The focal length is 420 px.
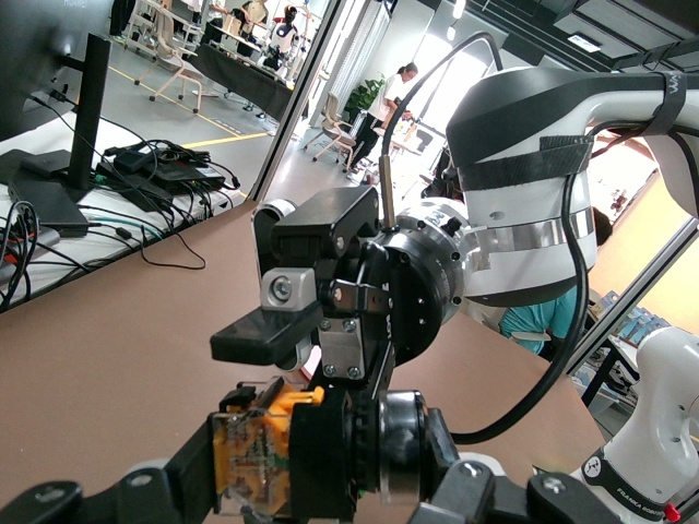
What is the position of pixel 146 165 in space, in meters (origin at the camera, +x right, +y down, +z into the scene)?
(-0.494, -0.243, 1.008)

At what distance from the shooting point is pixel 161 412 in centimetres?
56.8

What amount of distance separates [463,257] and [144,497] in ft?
0.810

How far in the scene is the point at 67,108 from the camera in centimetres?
89.9

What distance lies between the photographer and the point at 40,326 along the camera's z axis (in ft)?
1.944

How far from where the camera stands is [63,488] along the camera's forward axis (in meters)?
0.103

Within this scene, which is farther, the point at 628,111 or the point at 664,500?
the point at 664,500

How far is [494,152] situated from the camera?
280 millimetres

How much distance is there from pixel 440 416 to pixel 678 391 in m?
0.720

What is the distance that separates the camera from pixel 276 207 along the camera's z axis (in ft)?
0.877

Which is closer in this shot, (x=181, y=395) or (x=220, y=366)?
(x=181, y=395)

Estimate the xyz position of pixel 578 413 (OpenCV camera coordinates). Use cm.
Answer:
(62.2, 40.5, 115.9)

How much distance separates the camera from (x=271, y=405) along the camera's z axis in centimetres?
13.6

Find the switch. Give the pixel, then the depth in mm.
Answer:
(258, 448), 127 mm

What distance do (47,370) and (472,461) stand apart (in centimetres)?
60.9

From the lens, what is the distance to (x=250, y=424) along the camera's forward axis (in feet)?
0.423

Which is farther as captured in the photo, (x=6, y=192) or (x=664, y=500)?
(x=6, y=192)

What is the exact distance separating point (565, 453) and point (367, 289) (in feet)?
3.141
